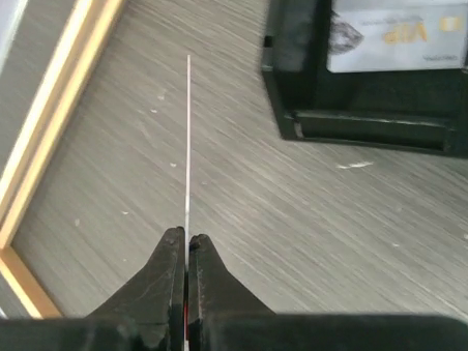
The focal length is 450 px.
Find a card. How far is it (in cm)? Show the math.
Location: (411, 38)
Endpoints: (398, 11), (401, 70)
Size in pixels = √((401 - 398)² + (70 - 11)²) = 59 px
True size ≈ 3.8 cm
Depth = focal length · true size / size in pixels = 450 · 3.8 / 59 = 29.0 cm
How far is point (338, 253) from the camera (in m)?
0.322
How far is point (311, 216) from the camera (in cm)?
33.3
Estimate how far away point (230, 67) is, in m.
0.371
